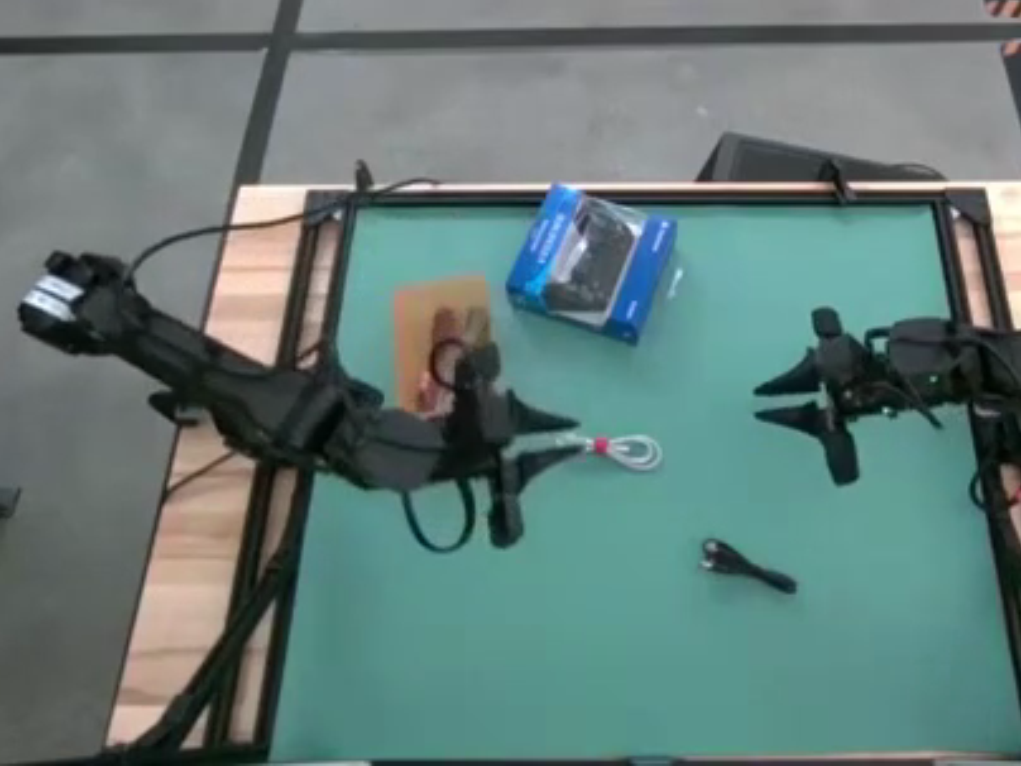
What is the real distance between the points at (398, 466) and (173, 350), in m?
0.225
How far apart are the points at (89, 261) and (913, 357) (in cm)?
75.2
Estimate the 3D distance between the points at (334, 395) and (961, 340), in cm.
55.6
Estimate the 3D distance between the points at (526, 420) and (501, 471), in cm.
5.7
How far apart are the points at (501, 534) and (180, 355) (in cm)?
30.5
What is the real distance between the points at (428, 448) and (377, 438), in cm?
3.9
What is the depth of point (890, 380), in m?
0.805
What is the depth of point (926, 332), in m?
0.742
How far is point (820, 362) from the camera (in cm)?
84.4
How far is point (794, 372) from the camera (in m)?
0.853
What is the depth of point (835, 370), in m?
0.773
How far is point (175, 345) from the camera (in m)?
0.667
